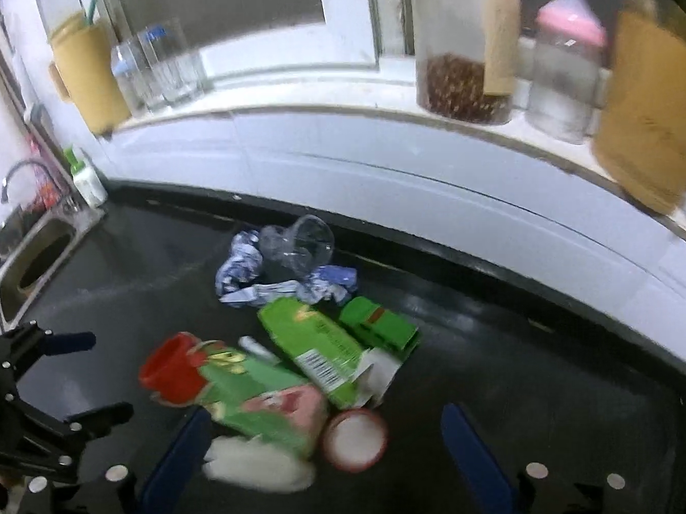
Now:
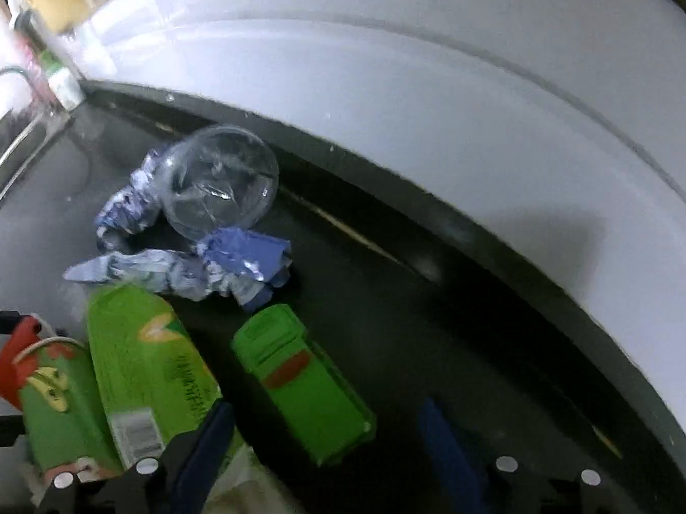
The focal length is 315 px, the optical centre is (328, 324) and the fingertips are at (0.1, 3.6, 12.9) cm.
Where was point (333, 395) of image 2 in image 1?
[399, 320]
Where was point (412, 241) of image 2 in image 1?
[411, 259]
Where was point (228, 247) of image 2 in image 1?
[330, 273]
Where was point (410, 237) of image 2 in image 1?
[410, 257]
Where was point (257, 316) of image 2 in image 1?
[353, 300]
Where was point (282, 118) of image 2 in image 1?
[330, 209]
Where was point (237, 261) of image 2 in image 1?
[336, 279]
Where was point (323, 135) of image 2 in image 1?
[356, 217]
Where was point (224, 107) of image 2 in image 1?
[286, 204]
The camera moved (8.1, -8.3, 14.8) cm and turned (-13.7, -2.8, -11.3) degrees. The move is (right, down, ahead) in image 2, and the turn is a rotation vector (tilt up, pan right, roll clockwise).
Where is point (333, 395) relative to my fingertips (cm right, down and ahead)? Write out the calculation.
In image 1: (399, 320)
Lens distortion: small
With the camera's turn undone = (399, 320) rotated by (13.7, 2.8, 11.3) degrees = (424, 259)
Shift in y = 259 - 395 = -136 px
Pixels from centre = 259 - 324 = -65 px
Depth = (focal length * move down - pixels from centre * move ahead) / shift = (315 * (-8.3) - (-65) * 14.8) / (-136) = (-2614.5 - (-962)) / (-136) = -1652.5 / (-136) = 12.2 cm
Right of the camera = (x - centre x) * depth / focal length = (333 - 328) * 12.2 / 315 = 0.2 cm
Down from the camera = (y - centre y) * depth / focal length = (395 - 324) * 12.2 / 315 = 2.7 cm
From the fingertips = (right, down, depth) - fingertips = (0.2, 2.7, 12.2) - (0.1, 3.6, 12.9) = (0.1, -0.9, -0.7) cm
Between the fingers? maybe
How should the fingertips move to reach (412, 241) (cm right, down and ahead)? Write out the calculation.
In image 1: (411, 259)
Lens distortion: small
With the camera's turn undone = (411, 259) rotated by (13.7, 2.8, 11.3) degrees = (455, 195)
Shift in y = 195 - 241 = -46 px
Pixels from centre = 195 - 324 = -129 px
Depth = (focal length * move down - pixels from centre * move ahead) / shift = (315 * (-8.3) - (-129) * 14.8) / (-46) = (-2614.5 - (-1909.2)) / (-46) = -705.3 / (-46) = 15.3 cm
Right of the camera ≈ 4.3 cm
Down from the camera ≈ -4.2 cm
From the fingertips = (right, down, depth) - fingertips = (4.3, -4.2, 15.3) - (0.1, 3.6, 12.9) = (4.2, -7.8, 2.4) cm
Between the fingers? no
